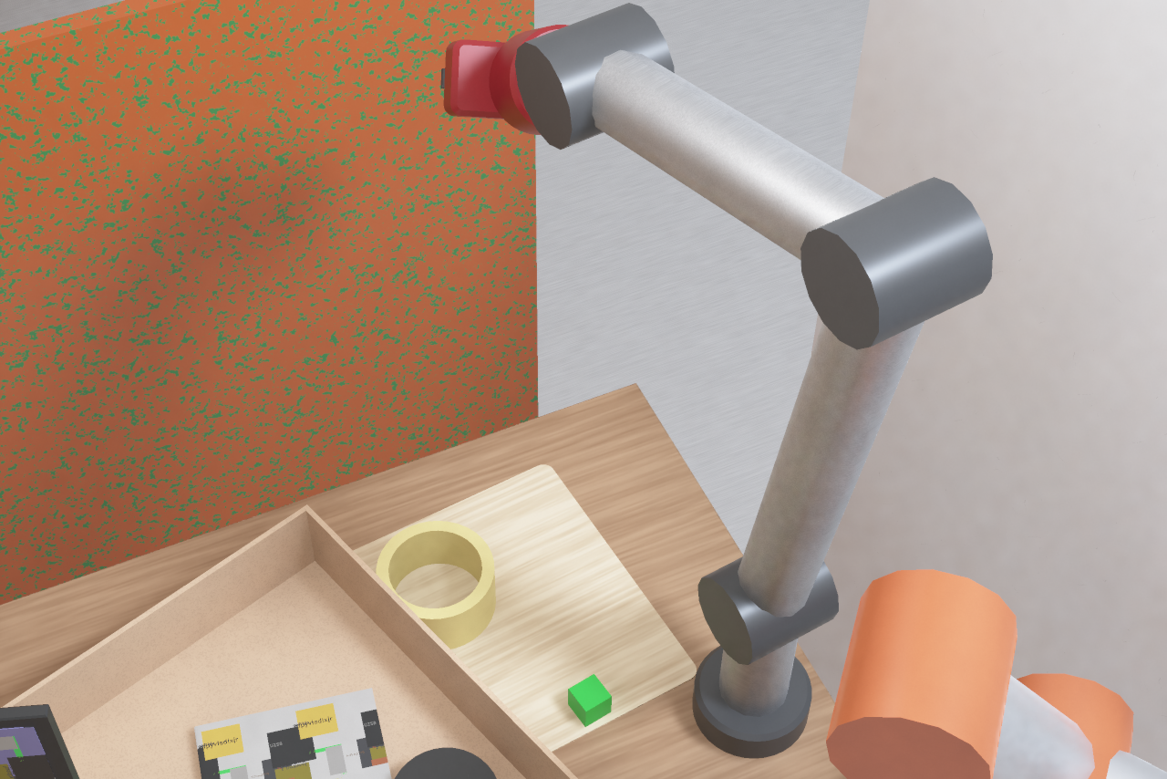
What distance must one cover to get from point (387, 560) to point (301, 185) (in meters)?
0.386

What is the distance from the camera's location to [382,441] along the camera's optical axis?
200.2 cm

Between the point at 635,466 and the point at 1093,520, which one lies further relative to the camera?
the point at 635,466

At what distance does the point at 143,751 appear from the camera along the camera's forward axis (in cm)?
143.3

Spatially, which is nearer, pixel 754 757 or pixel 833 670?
pixel 754 757

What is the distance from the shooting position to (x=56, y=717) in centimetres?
142.3

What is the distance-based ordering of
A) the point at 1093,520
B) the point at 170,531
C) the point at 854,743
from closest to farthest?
the point at 854,743 → the point at 1093,520 → the point at 170,531

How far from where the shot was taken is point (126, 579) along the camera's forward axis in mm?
1538

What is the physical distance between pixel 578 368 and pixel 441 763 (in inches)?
51.01

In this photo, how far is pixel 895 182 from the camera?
152.1 cm

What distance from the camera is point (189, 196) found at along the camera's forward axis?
162.8 centimetres

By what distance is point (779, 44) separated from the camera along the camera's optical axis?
3119 millimetres

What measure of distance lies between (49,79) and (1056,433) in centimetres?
84.4

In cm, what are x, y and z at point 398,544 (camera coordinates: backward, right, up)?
(-150.5, -15.1, -12.7)

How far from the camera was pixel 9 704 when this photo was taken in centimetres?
137.6

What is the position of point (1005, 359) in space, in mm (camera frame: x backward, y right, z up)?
(-1447, 332, 23)

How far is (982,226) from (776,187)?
0.118 meters

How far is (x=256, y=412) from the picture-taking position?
187.7cm

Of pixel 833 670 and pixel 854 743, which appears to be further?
pixel 833 670

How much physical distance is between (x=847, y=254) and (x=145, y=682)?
2.522ft

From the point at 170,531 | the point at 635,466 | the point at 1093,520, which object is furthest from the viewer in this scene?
the point at 170,531

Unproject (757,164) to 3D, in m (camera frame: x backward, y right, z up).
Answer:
(-1.039, 0.098, 0.127)

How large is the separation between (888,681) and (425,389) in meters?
1.031
